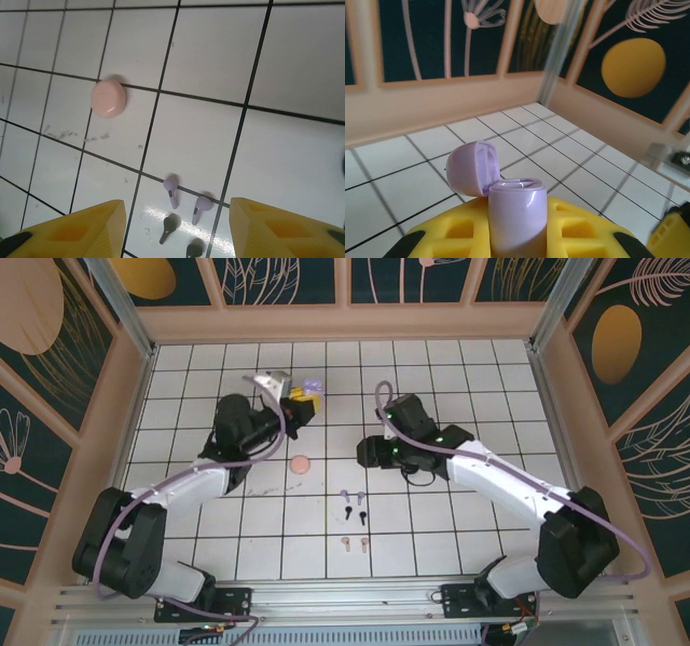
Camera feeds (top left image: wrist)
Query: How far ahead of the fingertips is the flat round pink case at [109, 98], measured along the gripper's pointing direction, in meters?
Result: 0.183
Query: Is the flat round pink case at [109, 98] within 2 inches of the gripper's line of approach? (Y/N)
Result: N
